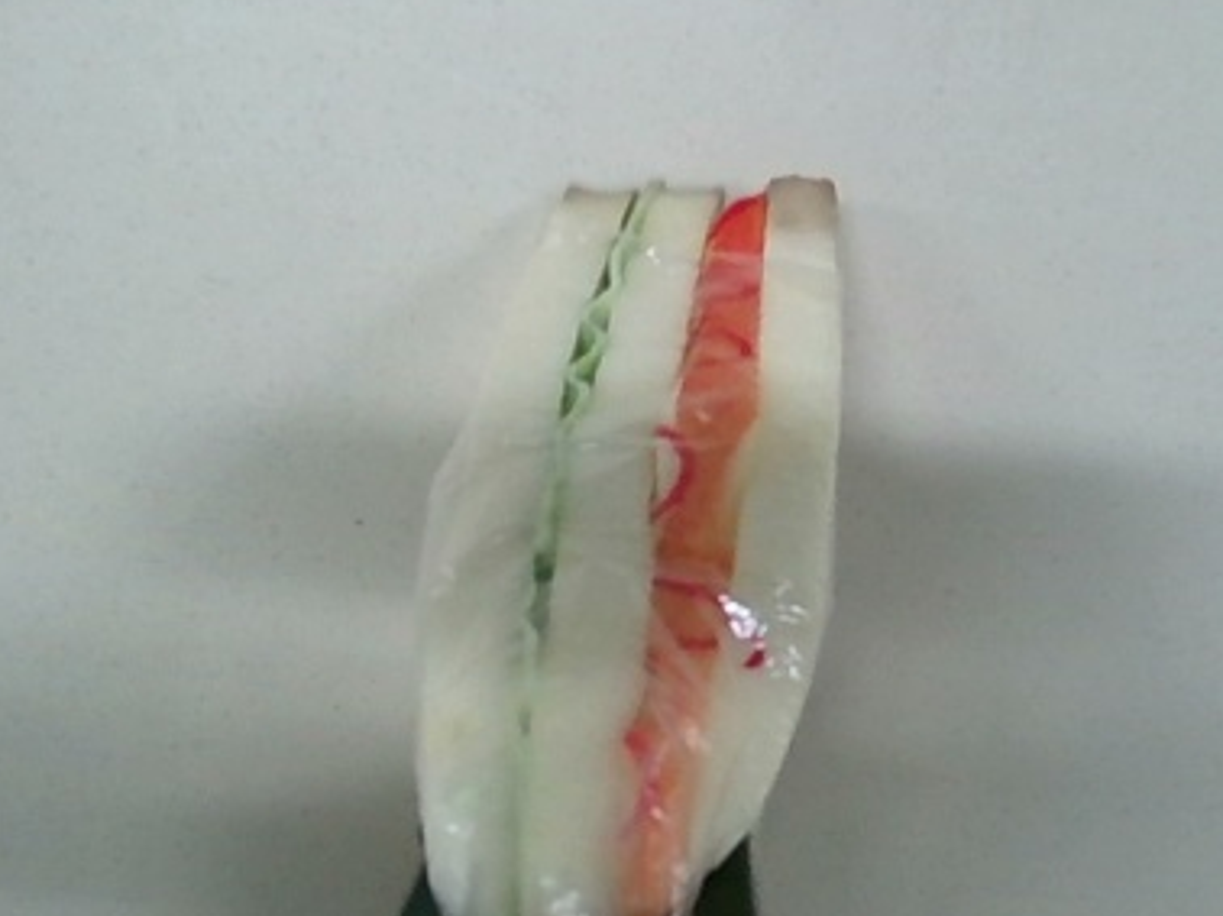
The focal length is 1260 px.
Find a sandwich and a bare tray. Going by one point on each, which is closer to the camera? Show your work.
Sandwich: at (642, 632), depth ≈ 13.3 cm
Bare tray: at (37, 344), depth ≈ 20.7 cm
Depths: 13.3 < 20.7
Closer to the camera: sandwich
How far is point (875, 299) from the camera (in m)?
0.22
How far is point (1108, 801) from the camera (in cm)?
23.9
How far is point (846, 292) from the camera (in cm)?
21.5
